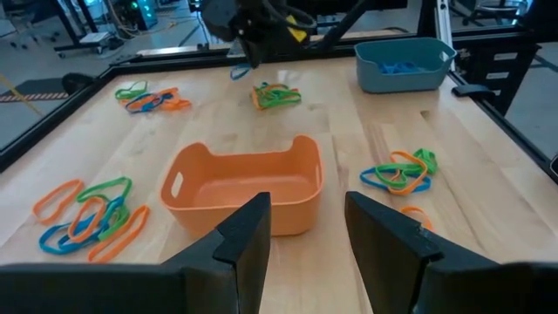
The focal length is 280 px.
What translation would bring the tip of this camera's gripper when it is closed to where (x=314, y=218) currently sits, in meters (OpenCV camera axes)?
(0.022, 0.038, 0.166)

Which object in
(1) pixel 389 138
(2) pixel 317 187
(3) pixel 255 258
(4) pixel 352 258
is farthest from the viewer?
(1) pixel 389 138

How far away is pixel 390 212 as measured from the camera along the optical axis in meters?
0.08

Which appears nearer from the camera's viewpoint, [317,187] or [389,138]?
[317,187]

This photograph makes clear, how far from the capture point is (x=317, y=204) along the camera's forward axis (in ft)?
0.86

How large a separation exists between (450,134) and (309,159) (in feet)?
0.70

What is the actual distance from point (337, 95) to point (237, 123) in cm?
18.4

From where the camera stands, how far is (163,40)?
12.823 ft

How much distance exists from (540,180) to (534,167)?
22 millimetres

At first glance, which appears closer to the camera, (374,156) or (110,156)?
(374,156)

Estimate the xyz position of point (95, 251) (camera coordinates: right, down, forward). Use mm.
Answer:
(-192, 95, 289)

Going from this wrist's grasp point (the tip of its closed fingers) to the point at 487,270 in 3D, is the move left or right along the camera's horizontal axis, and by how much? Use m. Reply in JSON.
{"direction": "right", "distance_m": 0.021}

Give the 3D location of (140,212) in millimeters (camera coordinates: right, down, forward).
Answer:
(-163, 61, 327)

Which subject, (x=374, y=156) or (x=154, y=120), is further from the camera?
(x=154, y=120)

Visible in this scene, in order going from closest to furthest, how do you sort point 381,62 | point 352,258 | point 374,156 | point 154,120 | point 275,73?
point 352,258
point 374,156
point 154,120
point 381,62
point 275,73

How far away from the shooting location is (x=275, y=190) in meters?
0.33

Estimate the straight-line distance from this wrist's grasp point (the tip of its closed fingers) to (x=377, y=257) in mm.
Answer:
37

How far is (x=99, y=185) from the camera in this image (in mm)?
366

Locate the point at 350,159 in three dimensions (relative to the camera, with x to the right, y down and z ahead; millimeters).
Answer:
(90, -1, 365)

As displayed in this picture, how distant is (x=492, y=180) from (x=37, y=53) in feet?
18.03

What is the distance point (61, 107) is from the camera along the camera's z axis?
535 mm

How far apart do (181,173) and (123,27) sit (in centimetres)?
482.3

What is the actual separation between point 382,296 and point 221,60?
25.98 inches

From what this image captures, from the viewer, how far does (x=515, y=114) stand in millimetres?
1797

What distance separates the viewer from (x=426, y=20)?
57.9cm

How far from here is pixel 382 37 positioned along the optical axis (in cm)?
67.1

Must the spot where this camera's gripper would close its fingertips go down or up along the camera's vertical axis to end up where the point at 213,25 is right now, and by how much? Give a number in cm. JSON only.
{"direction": "up", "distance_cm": 19.8}
